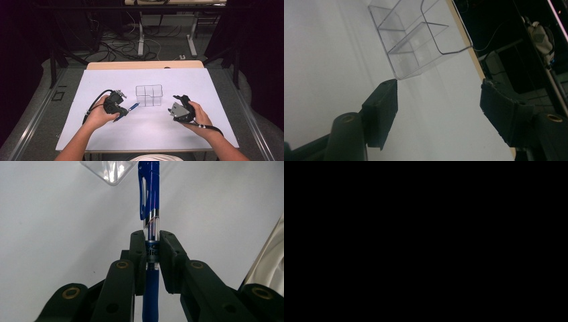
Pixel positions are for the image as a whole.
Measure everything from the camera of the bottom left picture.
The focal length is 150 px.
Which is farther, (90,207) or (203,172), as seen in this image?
(203,172)

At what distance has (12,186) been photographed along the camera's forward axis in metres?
0.172

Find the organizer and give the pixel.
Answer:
[108,171]

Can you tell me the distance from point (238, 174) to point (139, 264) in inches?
9.32

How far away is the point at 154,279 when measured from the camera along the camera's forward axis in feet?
0.306

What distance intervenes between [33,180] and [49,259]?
99mm

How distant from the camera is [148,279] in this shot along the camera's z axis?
0.093 metres

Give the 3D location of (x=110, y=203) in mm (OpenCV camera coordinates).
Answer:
(-41, -49, 186)

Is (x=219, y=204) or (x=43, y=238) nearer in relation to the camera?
(x=43, y=238)

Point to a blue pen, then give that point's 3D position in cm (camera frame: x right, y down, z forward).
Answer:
[149,201], at (0.5, -2.5, 9.1)

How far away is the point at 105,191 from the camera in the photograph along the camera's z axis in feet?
0.613

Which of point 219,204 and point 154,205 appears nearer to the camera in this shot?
point 154,205

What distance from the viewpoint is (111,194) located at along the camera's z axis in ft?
0.614

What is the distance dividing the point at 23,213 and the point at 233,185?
0.287 m

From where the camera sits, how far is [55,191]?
0.585ft

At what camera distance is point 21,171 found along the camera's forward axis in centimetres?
17.5

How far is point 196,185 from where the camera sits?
207mm

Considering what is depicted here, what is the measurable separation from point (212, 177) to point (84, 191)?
183mm

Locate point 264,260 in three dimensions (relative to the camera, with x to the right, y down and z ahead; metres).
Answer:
(0.177, 0.027, 0.209)
